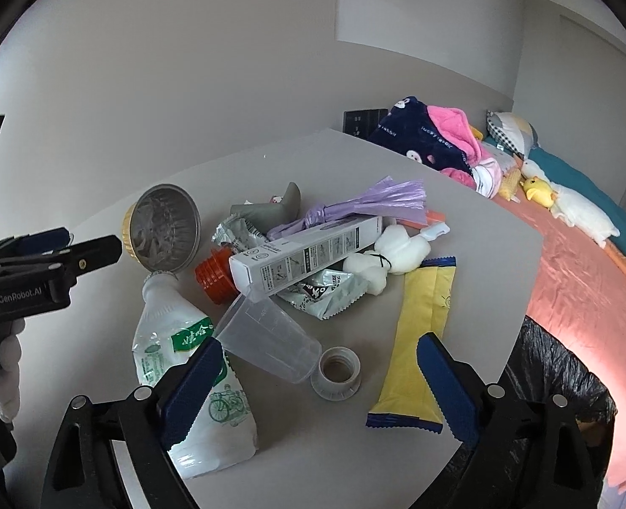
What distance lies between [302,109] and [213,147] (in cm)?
20.0

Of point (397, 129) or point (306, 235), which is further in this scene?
point (397, 129)

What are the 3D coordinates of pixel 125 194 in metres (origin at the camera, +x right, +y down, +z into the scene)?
(-0.299, -0.100, 0.328)

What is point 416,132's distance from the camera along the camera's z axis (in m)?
0.520

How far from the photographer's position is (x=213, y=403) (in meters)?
0.106

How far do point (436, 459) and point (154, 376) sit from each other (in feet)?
0.585

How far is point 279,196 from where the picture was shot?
0.944ft

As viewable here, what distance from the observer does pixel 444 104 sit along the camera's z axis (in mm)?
825

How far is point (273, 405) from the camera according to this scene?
5.50 inches

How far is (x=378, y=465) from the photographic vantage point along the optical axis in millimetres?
111

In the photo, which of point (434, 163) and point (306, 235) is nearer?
point (306, 235)

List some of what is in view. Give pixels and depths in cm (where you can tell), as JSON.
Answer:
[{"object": "pink sheet", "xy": [580, 288]}, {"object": "clear plastic cup", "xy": [268, 334]}, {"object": "white screw cap", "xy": [336, 372], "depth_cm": 14.3}, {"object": "yellow wrapper", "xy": [420, 334]}, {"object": "pale grey table", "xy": [302, 440], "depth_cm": 12.4}, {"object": "knotted purple bag", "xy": [348, 204], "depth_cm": 22.9}]

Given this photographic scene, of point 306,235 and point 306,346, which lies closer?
point 306,346

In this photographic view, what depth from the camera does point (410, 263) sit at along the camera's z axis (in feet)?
0.678

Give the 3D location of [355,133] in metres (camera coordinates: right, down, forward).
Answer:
(0.105, -0.307, 0.599)

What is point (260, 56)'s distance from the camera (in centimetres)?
34.4

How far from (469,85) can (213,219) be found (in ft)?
4.298

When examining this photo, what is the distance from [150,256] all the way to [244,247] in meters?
0.099
